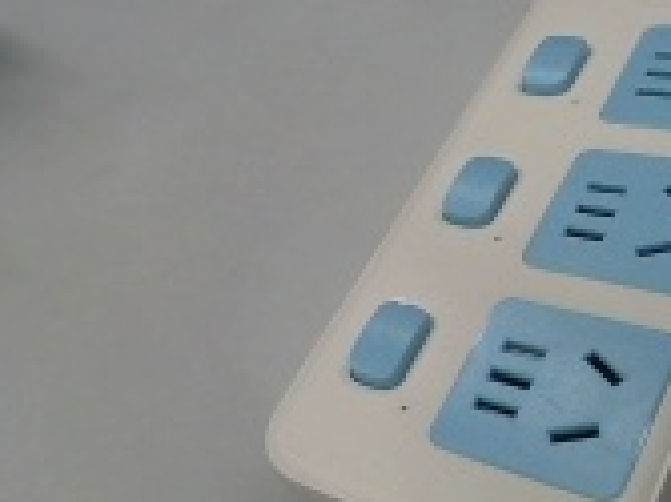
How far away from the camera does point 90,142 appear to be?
31.5 cm

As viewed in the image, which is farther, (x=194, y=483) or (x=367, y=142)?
(x=367, y=142)

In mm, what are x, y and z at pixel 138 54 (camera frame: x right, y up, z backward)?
(-78, 77, -347)

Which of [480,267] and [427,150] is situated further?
[427,150]

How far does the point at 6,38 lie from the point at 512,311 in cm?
31.8

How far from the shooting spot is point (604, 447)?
14.2 cm

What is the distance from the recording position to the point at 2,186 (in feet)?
1.032

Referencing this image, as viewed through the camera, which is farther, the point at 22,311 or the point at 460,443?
the point at 22,311

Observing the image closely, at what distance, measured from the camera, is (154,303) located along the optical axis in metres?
0.245

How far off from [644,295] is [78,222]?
187 mm

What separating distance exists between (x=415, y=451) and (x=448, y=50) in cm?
16.2

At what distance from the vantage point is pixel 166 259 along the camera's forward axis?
0.257 metres

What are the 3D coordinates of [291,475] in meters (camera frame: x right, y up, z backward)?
(-0.008, -0.041, -0.158)

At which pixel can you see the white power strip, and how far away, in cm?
(572, 271), 16.9 cm

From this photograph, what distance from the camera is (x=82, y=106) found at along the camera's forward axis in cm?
33.5

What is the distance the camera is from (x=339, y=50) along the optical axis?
0.986 ft

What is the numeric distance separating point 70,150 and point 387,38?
0.119m

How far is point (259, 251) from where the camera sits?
0.806 feet
